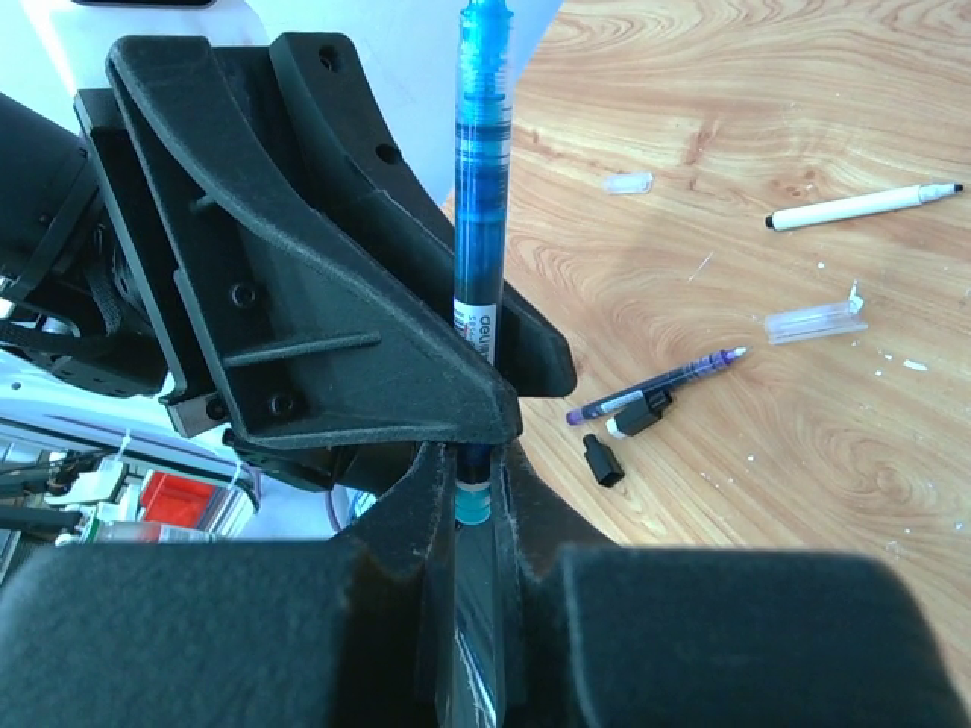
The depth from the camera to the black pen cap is 34.0 cm.
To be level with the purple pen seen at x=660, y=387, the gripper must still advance 12.3 cm.
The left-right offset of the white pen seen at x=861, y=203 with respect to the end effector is 18.9 cm to the right.
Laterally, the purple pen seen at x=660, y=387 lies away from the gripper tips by 10.8 cm to the right.
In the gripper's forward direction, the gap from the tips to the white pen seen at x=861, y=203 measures 15.8 cm.
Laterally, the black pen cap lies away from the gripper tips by 7.7 cm to the right.
